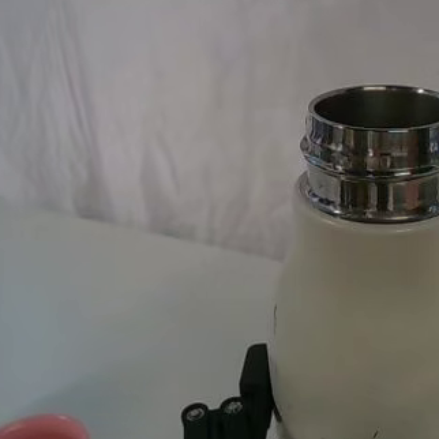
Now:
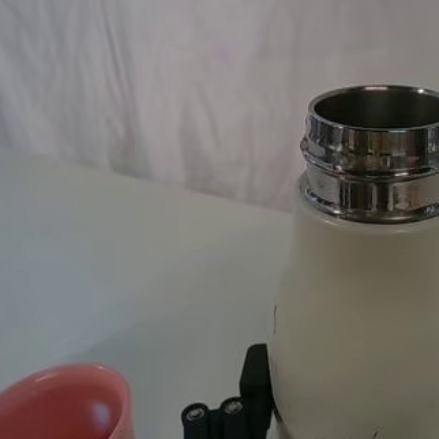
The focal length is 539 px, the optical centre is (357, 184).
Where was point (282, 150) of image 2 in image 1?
[240, 192]
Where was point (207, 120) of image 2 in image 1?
[168, 165]
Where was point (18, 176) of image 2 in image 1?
out of view
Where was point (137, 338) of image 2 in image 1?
[99, 382]
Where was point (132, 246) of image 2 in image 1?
[95, 291]
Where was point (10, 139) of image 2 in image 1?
out of view
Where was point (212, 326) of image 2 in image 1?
[170, 368]
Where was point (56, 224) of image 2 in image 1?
[21, 271]
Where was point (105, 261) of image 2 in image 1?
[69, 307]
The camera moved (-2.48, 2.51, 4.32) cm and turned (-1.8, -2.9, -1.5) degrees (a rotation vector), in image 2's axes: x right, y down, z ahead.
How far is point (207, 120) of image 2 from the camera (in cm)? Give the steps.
In image 1: (168, 165)
Lens distortion: small
Corrected for the turn = (168, 165) rotated by (1.8, 2.9, 1.5) degrees = (199, 144)
Shift in y = 144 − 120 = 24 px
Pixels from centre = 144 − 184 = -40 px
Depth = (focal length × move down − pixels from centre × move ahead) / shift = (539 × 2.51 − (-40) × 4.32) / 24 = (1352.89 − (-172.8)) / 24 = 1525.69 / 24 = 63.6 cm
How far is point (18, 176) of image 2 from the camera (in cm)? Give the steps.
In image 1: out of view, so can't triangulate
Depth by eye ≈ 65.9 cm
